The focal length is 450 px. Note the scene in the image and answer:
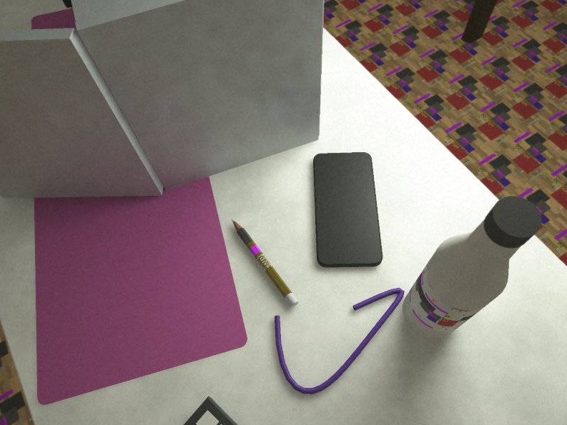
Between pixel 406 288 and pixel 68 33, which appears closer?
pixel 68 33

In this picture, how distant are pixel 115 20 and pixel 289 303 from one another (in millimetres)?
323

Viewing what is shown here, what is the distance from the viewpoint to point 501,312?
1.598 ft

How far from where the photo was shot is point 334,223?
0.54 m

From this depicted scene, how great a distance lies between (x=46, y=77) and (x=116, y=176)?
16.3cm

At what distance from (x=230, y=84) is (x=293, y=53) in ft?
0.24

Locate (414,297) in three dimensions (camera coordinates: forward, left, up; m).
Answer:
(0.438, -0.128, -0.083)

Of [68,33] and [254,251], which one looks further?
[254,251]

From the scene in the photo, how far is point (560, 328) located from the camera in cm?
47.6

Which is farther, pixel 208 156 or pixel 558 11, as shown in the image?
pixel 558 11

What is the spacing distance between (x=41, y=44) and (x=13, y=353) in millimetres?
337

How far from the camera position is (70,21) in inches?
29.22

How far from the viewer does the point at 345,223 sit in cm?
53.7

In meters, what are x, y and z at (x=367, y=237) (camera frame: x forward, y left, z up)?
(0.527, -0.099, -0.030)

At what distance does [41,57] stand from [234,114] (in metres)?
0.20

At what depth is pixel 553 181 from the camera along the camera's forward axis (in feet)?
4.83

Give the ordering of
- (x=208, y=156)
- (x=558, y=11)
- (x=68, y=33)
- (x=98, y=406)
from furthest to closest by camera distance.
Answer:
(x=558, y=11) → (x=208, y=156) → (x=98, y=406) → (x=68, y=33)

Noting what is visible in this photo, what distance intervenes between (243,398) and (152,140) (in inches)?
11.51

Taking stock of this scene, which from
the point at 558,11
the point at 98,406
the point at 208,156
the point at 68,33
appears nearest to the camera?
the point at 68,33

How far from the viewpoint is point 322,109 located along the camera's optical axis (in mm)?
630

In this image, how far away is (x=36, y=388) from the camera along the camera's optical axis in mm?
474

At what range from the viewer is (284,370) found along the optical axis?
465mm

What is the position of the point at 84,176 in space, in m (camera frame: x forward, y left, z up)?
(0.534, 0.239, 0.043)
